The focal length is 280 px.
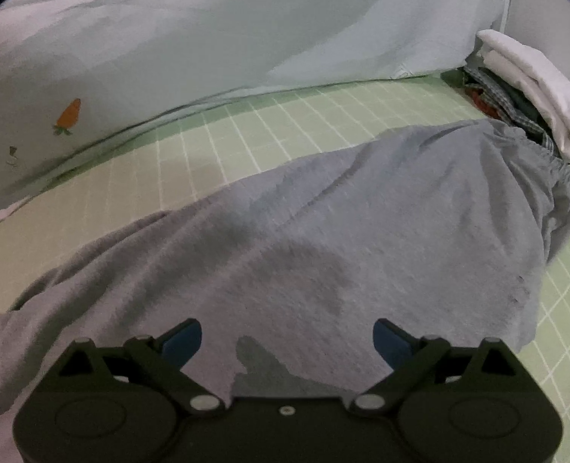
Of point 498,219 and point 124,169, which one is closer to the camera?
point 498,219

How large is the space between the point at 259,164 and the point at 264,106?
0.146 metres

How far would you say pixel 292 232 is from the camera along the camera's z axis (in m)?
0.239

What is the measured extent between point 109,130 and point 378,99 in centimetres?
41.1

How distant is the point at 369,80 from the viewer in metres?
0.444

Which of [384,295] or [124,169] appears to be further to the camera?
[124,169]

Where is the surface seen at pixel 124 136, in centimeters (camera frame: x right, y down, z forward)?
(-24.0, -14.7, 35.7)

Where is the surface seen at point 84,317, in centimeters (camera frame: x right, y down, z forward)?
(-17.1, 6.9, 18.7)

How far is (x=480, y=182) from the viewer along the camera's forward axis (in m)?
0.274

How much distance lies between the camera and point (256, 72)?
0.366 m

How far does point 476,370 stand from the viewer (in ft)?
0.189

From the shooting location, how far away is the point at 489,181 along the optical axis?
0.903 feet

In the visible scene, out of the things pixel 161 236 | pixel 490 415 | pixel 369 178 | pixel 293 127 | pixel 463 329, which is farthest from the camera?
pixel 293 127

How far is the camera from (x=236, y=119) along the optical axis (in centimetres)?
37.5

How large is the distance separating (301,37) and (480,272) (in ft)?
1.231

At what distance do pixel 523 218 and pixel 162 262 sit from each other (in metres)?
0.375

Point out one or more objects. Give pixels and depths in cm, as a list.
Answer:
- green grid-checked bed sheet [322,115]: 37.1 cm

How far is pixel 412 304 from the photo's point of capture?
0.628 feet
